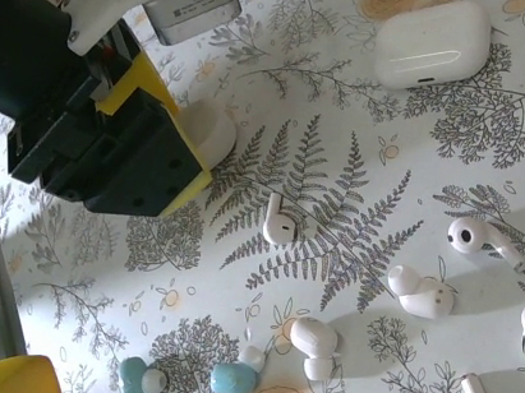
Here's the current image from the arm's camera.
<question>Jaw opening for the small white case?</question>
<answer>Approx. 5.7cm.</answer>
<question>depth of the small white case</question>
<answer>Approx. 24.8cm.</answer>
